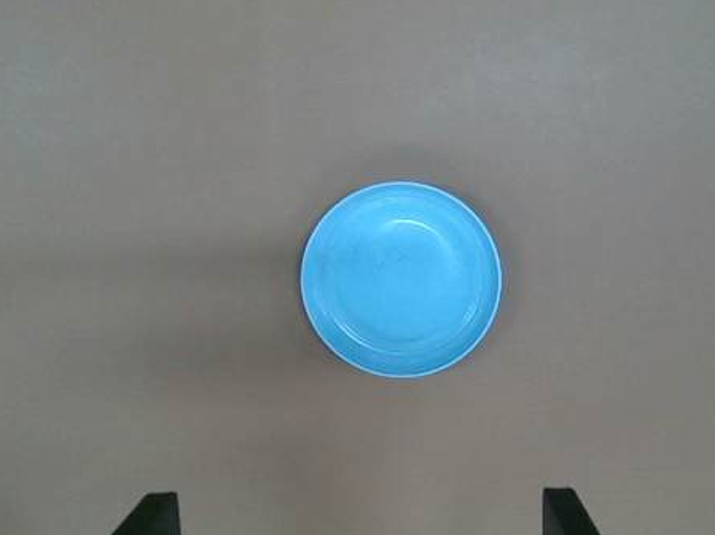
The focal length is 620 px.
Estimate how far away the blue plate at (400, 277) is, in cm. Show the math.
Actual size ~ 19.7 cm
Edge pixels: (301, 279), (500, 279)
Apparent size = 500 - 301 = 199 px
Distance from the camera = focal length * actual size / apparent size = 620 * 19.7 / 199 = 61.4 cm
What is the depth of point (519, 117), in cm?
59.5
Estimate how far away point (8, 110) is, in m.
0.61
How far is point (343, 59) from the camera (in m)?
0.59
